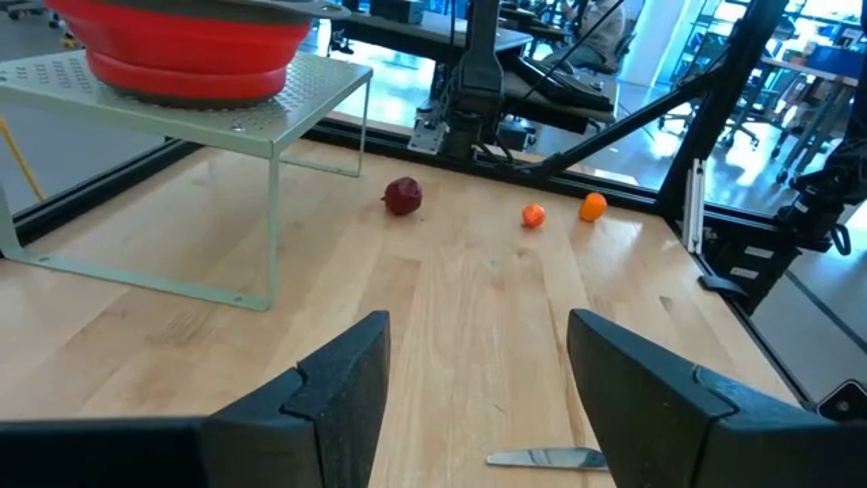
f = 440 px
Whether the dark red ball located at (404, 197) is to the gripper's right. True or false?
False

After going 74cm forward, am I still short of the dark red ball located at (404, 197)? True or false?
False

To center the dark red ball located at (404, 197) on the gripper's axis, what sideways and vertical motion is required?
5.2cm to the left, then 6.9cm down

